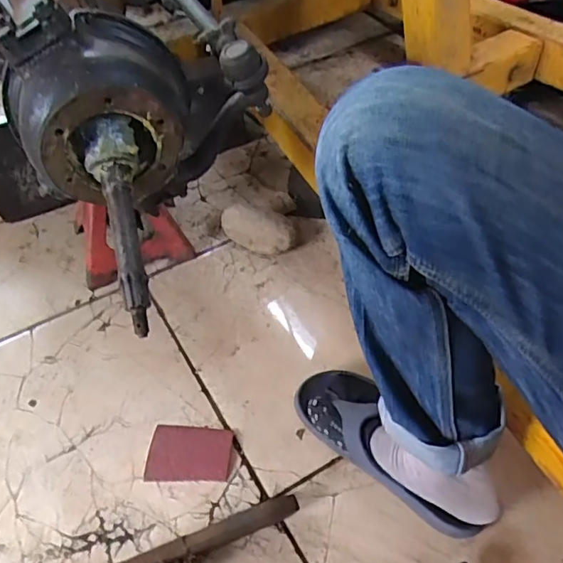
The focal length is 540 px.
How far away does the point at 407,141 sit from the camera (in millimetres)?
320

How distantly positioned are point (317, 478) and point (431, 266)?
1.272 feet

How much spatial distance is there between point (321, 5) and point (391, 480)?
90.9 cm

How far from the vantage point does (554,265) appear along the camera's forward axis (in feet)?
1.06

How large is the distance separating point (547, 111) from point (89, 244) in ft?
2.89

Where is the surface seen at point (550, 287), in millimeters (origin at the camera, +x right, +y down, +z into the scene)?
(161, 4, 327)

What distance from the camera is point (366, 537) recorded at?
23.56 inches

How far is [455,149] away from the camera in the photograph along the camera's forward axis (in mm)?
317

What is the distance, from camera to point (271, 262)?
86.5cm

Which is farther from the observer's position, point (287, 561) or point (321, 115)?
point (321, 115)

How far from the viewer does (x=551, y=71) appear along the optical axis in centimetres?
92.2

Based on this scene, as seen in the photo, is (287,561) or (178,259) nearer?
(287,561)

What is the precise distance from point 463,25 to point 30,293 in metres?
0.77

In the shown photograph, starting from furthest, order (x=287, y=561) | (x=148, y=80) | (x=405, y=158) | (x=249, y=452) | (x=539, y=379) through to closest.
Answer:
1. (x=249, y=452)
2. (x=287, y=561)
3. (x=148, y=80)
4. (x=539, y=379)
5. (x=405, y=158)

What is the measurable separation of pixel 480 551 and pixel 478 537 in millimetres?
14

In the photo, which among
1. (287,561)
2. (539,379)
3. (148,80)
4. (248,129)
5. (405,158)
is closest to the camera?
(405,158)

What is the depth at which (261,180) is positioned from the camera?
3.223 feet

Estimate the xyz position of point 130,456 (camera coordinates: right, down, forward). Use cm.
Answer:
(-18.5, 21.4, 66.1)

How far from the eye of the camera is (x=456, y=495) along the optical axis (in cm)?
54.2

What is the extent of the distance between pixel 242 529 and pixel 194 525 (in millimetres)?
64

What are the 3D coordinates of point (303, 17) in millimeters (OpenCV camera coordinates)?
(43, -521, 1087)

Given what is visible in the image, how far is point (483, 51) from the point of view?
0.90 meters

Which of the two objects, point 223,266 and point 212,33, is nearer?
point 212,33
